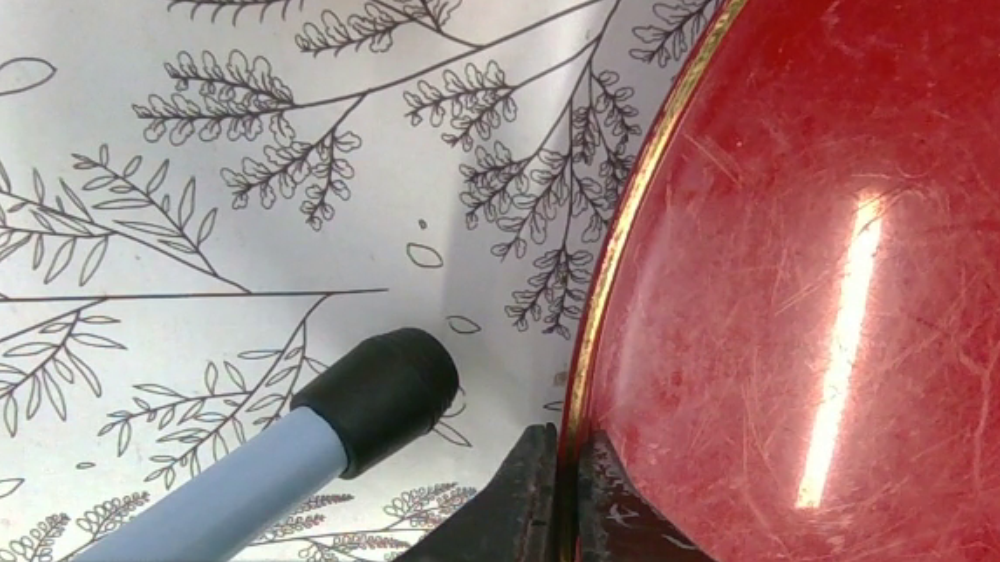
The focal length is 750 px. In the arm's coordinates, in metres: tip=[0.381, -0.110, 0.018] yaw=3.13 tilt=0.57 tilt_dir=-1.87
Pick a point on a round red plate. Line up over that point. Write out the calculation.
Round red plate: at (960, 267)
Where the gripper would land: (561, 433)
Offset right in the picture ≈ 0.083 m
Offset up in the picture ≈ 0.032 m
Picture right, in the arm's axes = (cos(yaw), sin(yaw)) = (cos(3.13), sin(3.13)) = (-1.000, 0.012)
Picture up, in the arm's axes = (-sin(yaw), cos(yaw)) = (-0.012, -1.000)
Move = offset right * picture right + offset up * picture up = 0.083 * (-1.000, 0.012) + 0.032 * (-0.012, -1.000) = (-0.083, -0.031) m
Goal = tip + move = (0.381, -0.110) + (-0.083, -0.031) = (0.298, -0.141) m
Distance to move = sqrt((-0.083)^2 + (-0.031)^2) = 0.089 m
Already lined up (within 0.02 m)? 0.089 >= 0.02, so no
